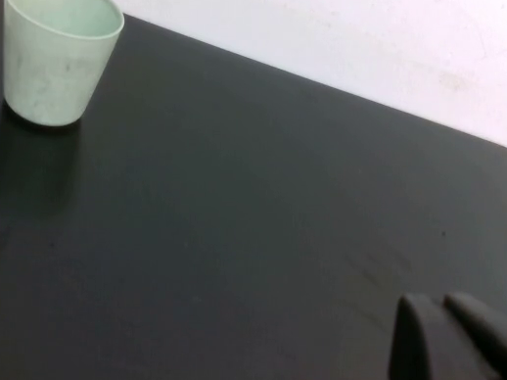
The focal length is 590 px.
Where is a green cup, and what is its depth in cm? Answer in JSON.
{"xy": [51, 67], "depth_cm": 38.5}
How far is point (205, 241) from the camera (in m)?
0.403
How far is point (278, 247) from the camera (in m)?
0.424
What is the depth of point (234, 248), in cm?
40.9
